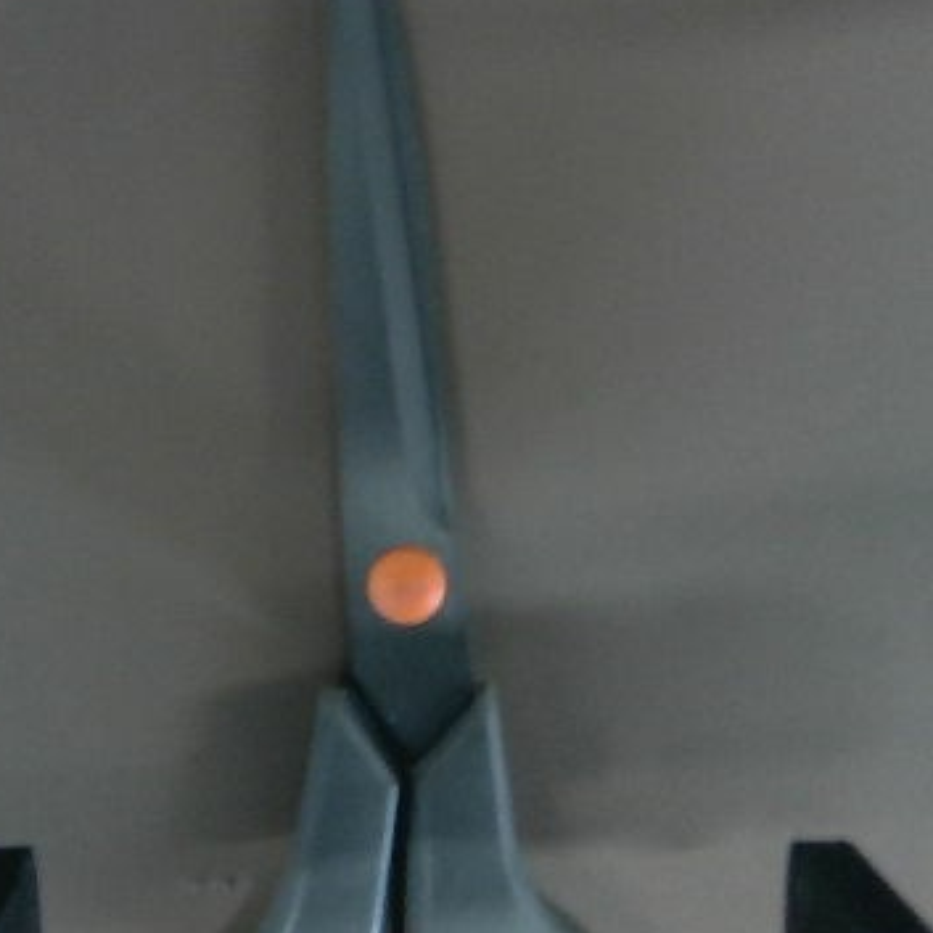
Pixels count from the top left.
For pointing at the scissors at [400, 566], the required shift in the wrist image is up.
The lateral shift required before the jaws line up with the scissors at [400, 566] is 1 mm to the left.
